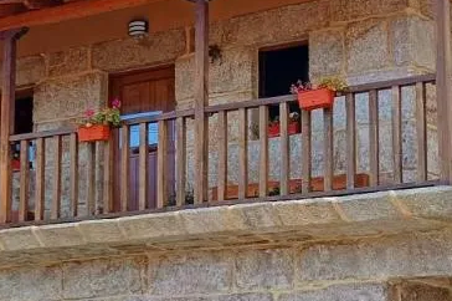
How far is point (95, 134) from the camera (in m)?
11.367
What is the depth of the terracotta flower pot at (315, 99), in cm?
1043.8
